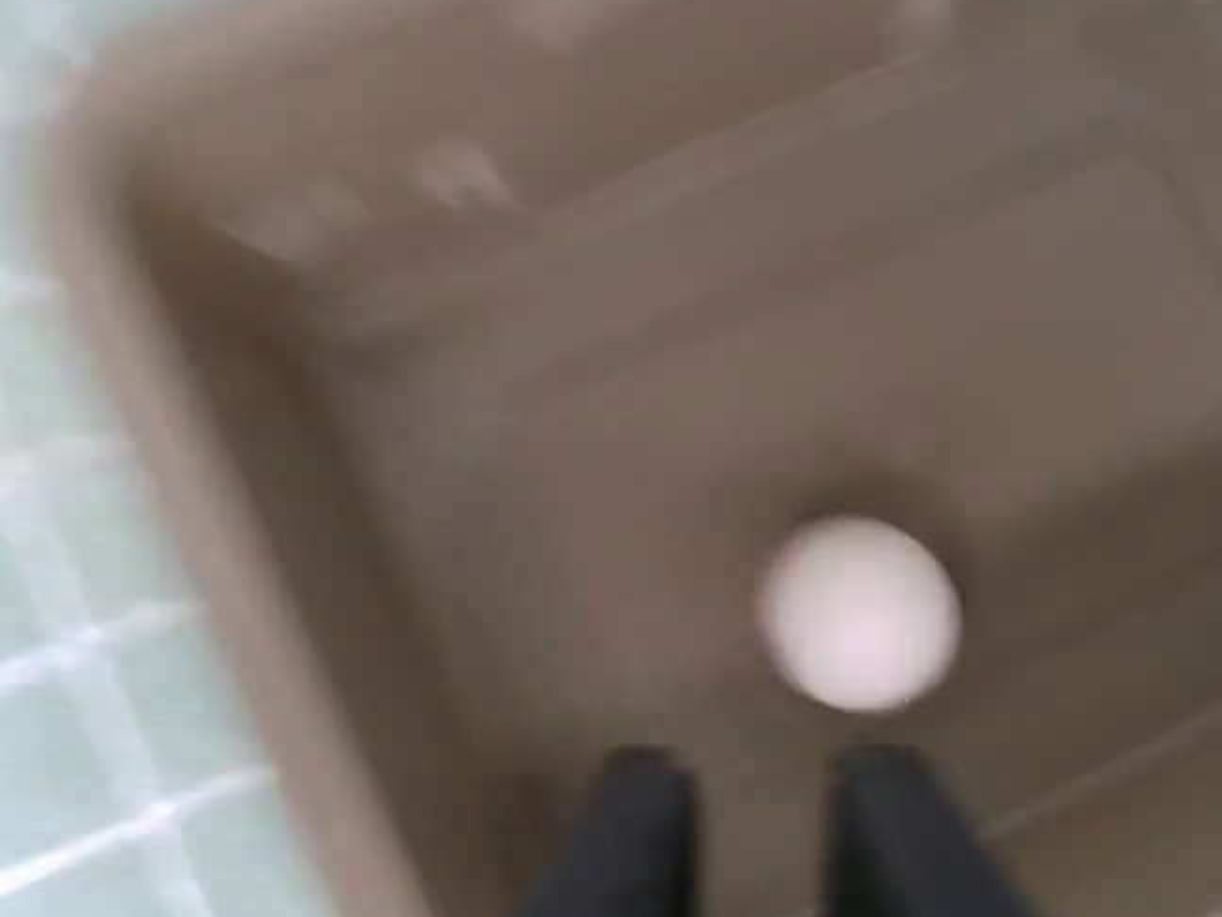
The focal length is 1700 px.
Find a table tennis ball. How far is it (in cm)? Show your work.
Location: (853, 589)
Edge pixels: (759, 615), (960, 615)
Span in pixels = 960 - 759 = 201 px
True span ≈ 4.3 cm
Depth = focal length · true span / span in pixels = 1700 · 4.3 / 201 = 36.4 cm
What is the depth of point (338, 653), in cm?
29.4
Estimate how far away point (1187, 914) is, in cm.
29.4
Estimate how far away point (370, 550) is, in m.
0.353
